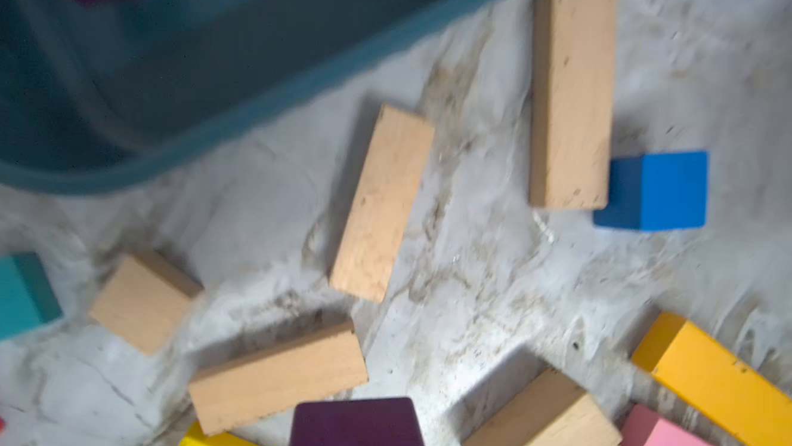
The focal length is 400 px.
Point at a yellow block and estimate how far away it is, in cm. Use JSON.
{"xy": [688, 362], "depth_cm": 18.3}
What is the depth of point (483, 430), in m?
0.189
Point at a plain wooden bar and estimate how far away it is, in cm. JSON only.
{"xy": [577, 1], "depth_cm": 15.7}
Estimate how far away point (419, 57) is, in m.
0.167
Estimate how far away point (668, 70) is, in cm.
18.0
